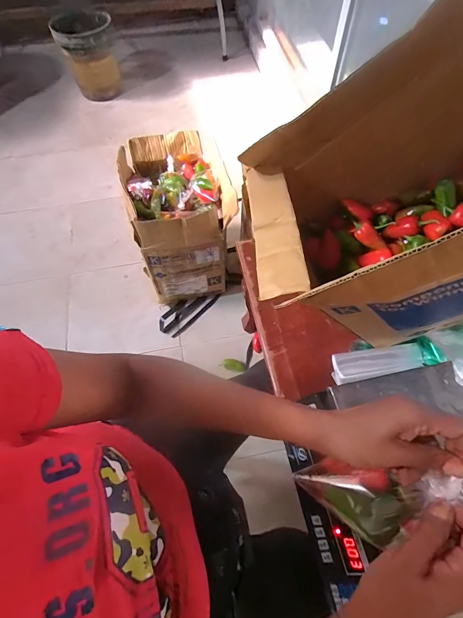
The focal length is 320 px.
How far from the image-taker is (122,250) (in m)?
1.401

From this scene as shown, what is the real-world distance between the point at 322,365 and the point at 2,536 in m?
0.568

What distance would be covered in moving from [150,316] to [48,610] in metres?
1.045

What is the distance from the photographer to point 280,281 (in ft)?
1.519

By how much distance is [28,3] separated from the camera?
193.8cm

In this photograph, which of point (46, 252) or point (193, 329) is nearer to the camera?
point (193, 329)

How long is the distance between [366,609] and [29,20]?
9.811ft

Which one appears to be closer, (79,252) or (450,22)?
(450,22)

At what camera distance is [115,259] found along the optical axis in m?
1.398

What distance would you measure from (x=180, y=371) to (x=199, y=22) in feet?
9.142

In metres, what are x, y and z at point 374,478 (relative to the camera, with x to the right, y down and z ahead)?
(0.139, 0.164, 0.300)

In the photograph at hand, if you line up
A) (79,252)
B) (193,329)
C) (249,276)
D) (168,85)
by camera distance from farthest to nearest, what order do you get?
(168,85) > (79,252) > (193,329) > (249,276)

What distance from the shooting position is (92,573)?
0.685ft

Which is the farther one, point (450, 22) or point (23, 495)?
point (450, 22)

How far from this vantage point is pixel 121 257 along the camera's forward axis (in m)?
1.396

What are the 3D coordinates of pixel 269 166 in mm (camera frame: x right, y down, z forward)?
(64, -239, 533)

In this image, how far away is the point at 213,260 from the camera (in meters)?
1.043

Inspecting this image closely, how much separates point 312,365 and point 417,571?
42.0 cm

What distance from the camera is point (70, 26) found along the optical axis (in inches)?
69.53

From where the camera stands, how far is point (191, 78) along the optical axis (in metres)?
1.975

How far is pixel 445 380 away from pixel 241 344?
71.9 cm

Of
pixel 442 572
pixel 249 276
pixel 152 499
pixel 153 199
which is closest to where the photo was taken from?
pixel 442 572

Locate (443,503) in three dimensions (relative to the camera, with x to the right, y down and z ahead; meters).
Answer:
(0.182, 0.167, 0.265)
